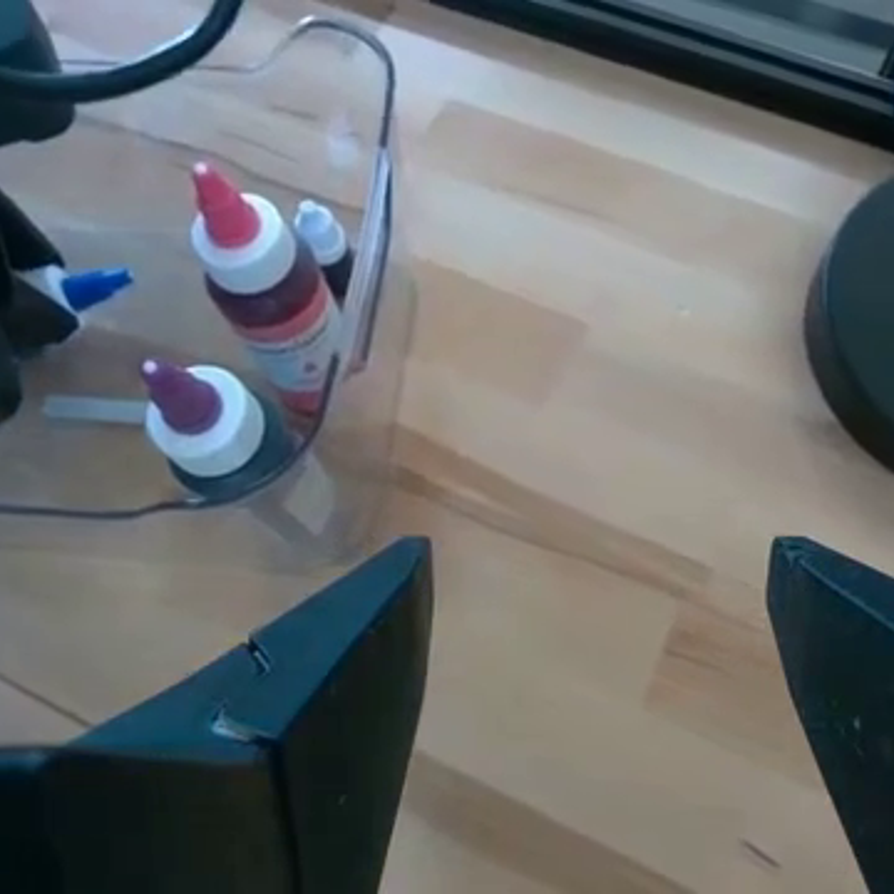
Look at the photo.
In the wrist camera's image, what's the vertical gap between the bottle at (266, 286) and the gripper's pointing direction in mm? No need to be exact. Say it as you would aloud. Up by twenty-one millimetres.
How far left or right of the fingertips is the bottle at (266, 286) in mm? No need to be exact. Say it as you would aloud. Left by seventy-nine millimetres.
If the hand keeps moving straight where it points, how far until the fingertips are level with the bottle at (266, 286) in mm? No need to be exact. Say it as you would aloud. One hundred seven millimetres.
